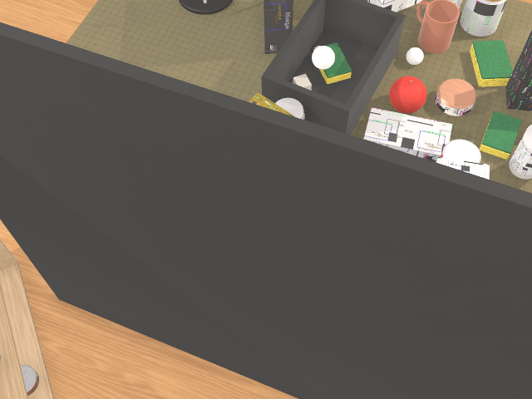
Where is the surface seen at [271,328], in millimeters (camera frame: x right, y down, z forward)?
(12, 287, 1489)

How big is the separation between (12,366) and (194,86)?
109.4 cm

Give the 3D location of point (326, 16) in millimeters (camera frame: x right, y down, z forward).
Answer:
(142, -431, 1580)

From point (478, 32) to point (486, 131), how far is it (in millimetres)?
299

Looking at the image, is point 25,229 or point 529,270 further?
point 25,229

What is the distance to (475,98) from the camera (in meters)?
1.47

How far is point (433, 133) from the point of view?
1.42 metres

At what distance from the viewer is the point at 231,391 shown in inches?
75.21

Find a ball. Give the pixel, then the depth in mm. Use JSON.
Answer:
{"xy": [415, 56], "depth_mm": 1532}

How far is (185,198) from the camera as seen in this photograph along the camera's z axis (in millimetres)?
1113

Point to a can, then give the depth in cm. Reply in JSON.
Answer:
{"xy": [455, 97], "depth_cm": 146.9}

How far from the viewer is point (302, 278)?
1192 millimetres

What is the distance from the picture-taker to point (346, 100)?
150.9cm

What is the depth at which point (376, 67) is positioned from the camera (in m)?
1.42

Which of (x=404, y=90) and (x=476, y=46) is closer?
(x=404, y=90)

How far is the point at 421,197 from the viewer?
33.11 inches

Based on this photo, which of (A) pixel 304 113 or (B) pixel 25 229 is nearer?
(A) pixel 304 113

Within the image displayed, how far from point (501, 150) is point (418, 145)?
177 mm

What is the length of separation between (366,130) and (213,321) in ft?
1.93
